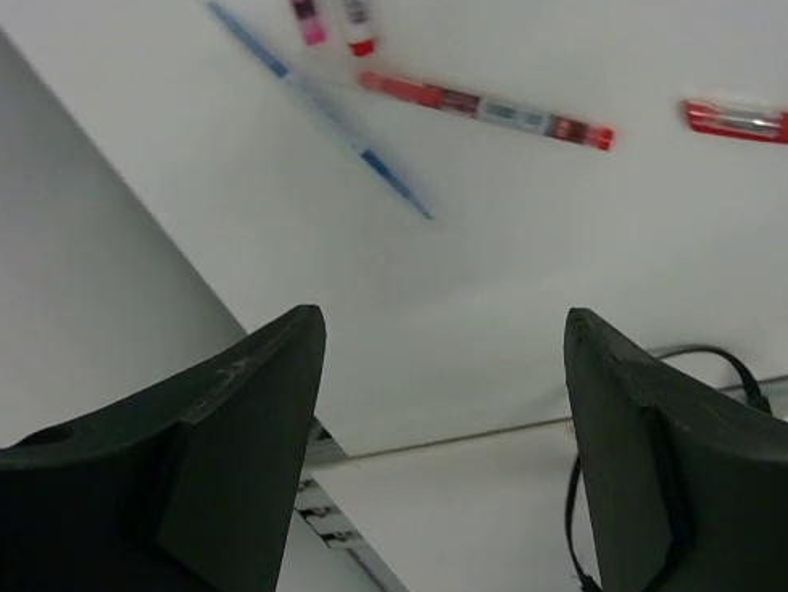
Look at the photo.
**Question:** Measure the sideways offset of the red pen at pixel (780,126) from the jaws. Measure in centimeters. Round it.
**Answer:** 13 cm to the right, roughly.

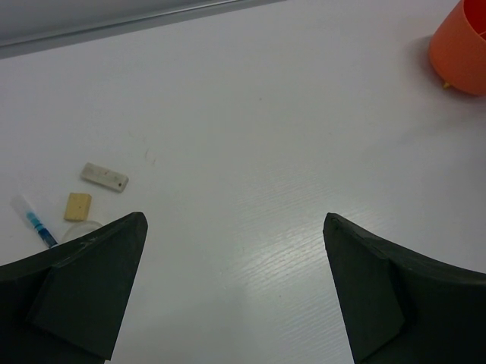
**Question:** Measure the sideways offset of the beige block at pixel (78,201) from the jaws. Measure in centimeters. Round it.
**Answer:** 19 cm to the left, roughly.

